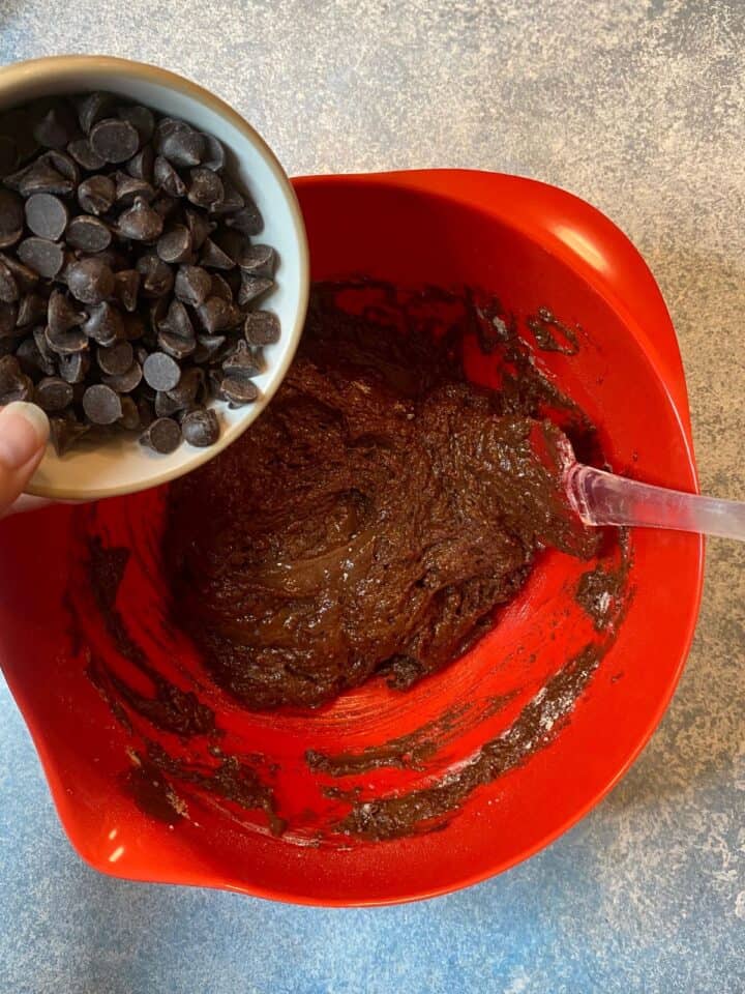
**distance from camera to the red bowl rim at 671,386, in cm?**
I'd say 37.0 centimeters.

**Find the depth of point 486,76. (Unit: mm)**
456 millimeters or so.

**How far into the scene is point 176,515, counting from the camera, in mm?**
The camera is 478 millimeters from point 176,515.

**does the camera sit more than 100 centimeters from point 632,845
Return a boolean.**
false

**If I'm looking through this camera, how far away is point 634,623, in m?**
Somewhere near 0.412 meters.

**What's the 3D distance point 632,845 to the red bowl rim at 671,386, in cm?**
It's about 18.6 centimeters.

